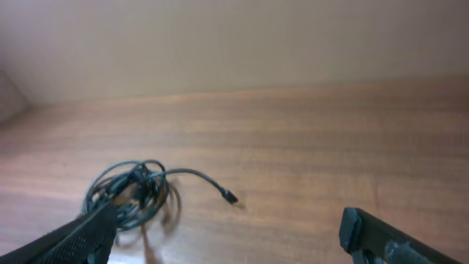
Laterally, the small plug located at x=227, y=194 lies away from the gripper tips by eight millimetres left.
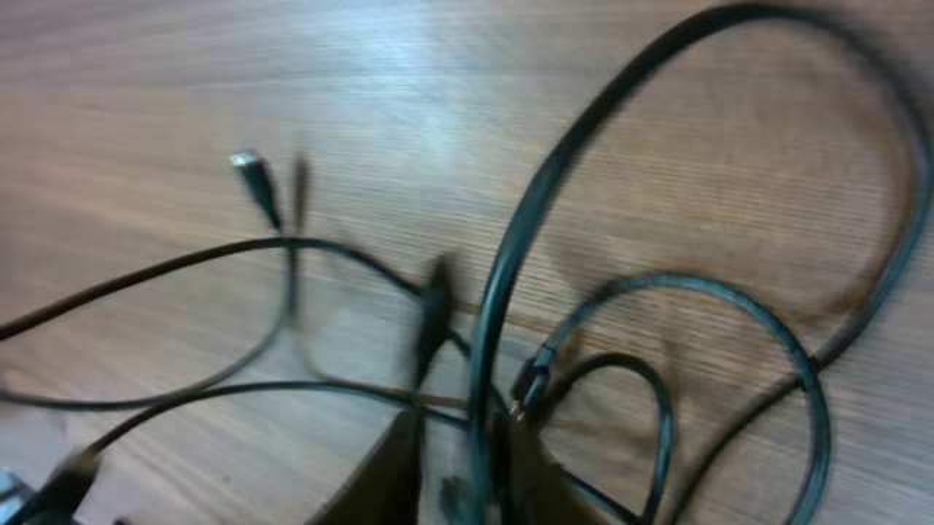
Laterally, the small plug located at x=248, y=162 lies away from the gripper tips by one hundred twenty-five millimetres left.
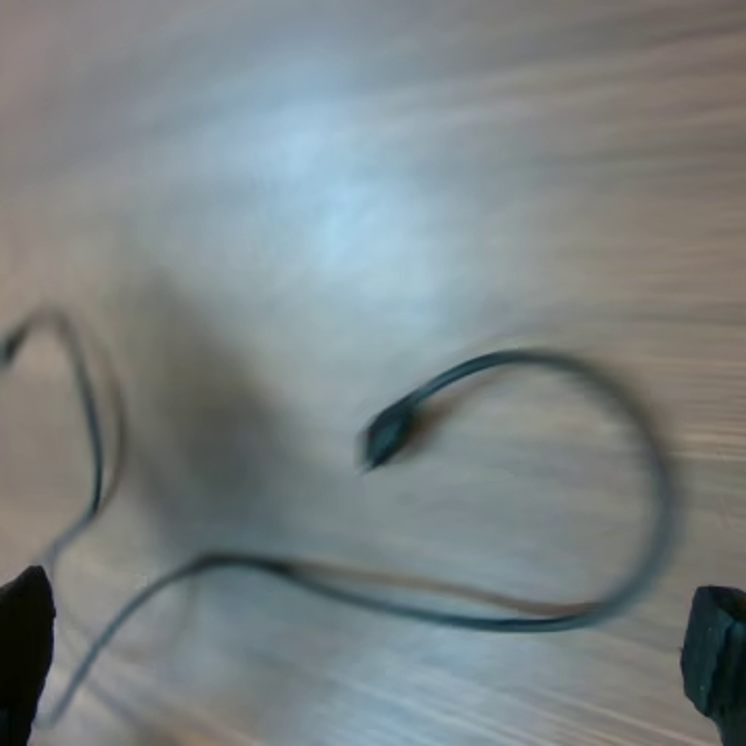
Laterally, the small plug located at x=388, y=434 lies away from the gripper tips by three millimetres right.
